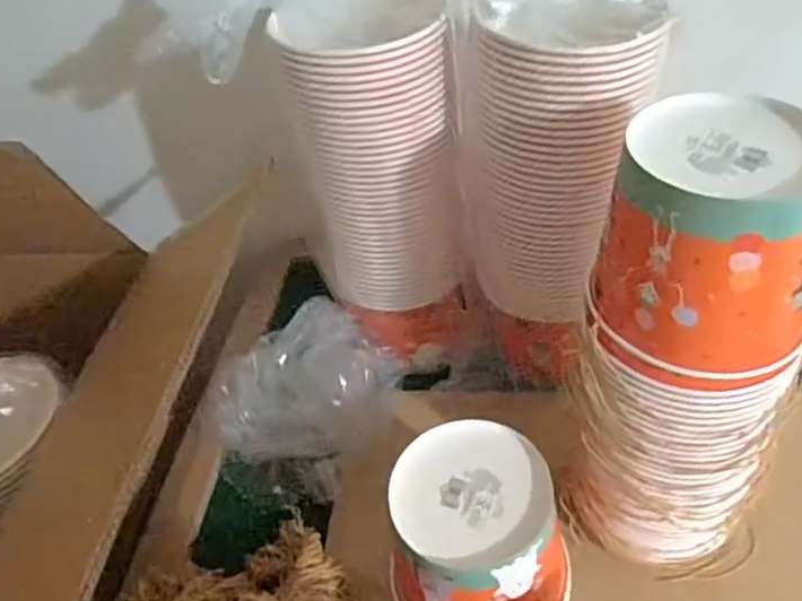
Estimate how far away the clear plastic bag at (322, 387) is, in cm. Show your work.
Edges: (340, 305), (246, 463)
Actual size ≈ 20.4 cm
Size in the image = √((340 − 246)² + (463 − 305)²) = 184 px
Focal length ≈ 700 px
Depth = focal length × actual size / size in the image = 700 × 20.4 / 184 = 77.6 cm
